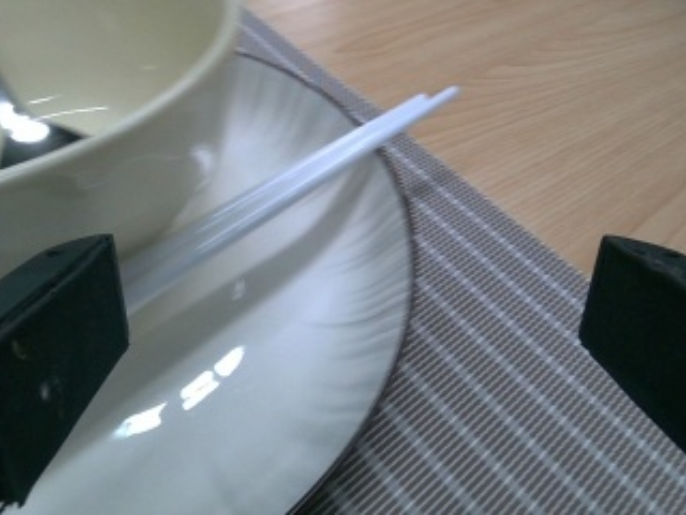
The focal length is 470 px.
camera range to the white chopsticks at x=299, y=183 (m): 0.134
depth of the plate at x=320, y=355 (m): 0.127
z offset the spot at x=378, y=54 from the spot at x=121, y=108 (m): 0.091
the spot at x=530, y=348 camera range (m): 0.149
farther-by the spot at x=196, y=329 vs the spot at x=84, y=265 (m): 0.061
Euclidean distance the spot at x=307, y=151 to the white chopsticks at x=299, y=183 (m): 0.036
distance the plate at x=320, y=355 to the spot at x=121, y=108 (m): 0.104
